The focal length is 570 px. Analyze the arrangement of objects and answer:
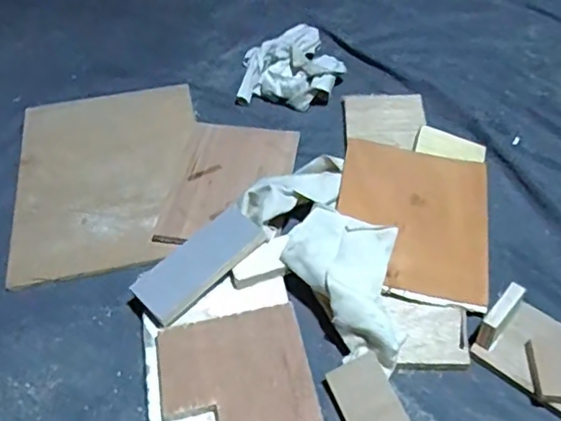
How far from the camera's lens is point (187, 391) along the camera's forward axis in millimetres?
531

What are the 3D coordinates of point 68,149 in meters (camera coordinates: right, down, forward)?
(-0.290, -0.084, 0.787)

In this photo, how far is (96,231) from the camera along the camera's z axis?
0.697 meters

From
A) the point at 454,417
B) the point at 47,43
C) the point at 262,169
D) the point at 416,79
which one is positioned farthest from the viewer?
the point at 47,43

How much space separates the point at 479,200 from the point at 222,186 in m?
0.312

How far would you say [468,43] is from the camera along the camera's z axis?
92.6 centimetres

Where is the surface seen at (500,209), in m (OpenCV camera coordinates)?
(0.267, -0.001, 0.697)

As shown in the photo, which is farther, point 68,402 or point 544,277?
point 544,277

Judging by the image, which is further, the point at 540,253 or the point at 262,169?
the point at 262,169

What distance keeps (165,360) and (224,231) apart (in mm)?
155

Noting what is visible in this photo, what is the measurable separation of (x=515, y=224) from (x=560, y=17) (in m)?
0.465

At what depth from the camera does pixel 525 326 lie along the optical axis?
58.3cm

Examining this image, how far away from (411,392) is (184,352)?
0.226 metres

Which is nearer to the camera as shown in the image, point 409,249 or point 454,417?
point 454,417

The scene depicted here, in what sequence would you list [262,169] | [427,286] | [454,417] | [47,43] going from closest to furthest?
[454,417], [427,286], [262,169], [47,43]

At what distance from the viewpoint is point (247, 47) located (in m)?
0.951

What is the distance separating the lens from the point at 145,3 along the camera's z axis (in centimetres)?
107.5

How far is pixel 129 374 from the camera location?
582 millimetres

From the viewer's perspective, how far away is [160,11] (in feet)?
3.447

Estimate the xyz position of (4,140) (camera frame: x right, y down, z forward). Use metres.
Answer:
(-0.402, -0.102, 0.837)

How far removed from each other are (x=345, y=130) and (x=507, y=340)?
1.149 ft

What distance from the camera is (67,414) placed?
1.847 feet

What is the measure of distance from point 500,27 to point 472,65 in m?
0.112
